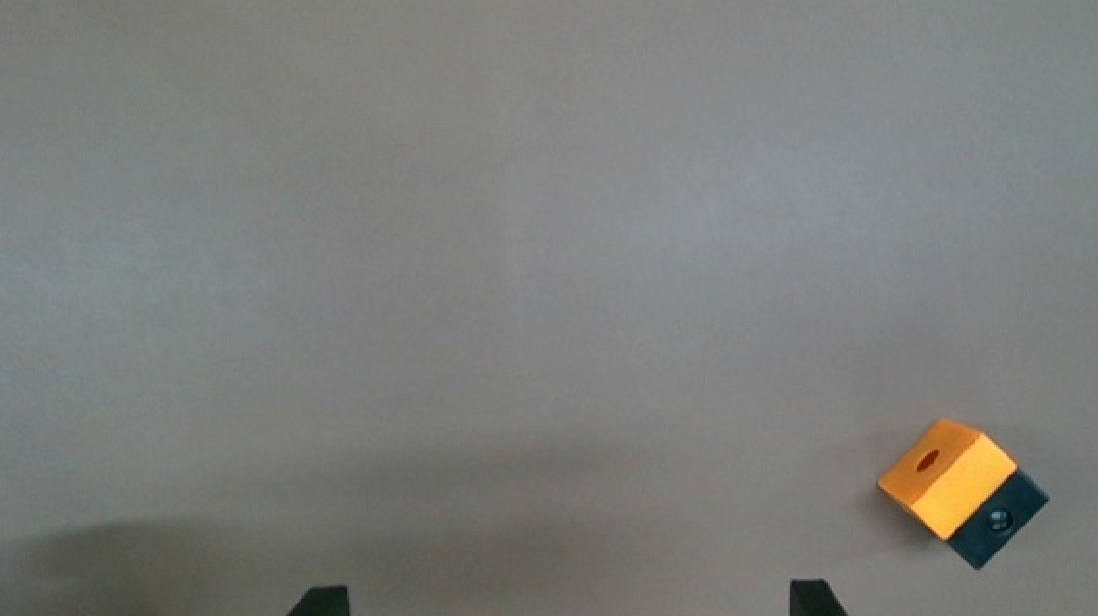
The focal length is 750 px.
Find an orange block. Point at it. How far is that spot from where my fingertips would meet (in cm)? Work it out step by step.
Where the fingertips would meet: pixel (572, 595), depth ≈ 16.4 cm
Orange block: pixel (956, 466), depth ≈ 50.0 cm
Ahead = object depth - fingertip depth = 50.0 - 16.4 = 33.6 cm
Right of the fingertips ≈ 23.7 cm
Down from the fingertips ≈ 3.6 cm
Total distance = sqrt(ahead^2 + right^2 + down^2) = sqrt(33.6^2 + 23.7^2 + 3.6^2) = 41.3 cm
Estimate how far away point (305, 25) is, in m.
0.58
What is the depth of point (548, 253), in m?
0.58
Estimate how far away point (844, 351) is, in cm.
57.4
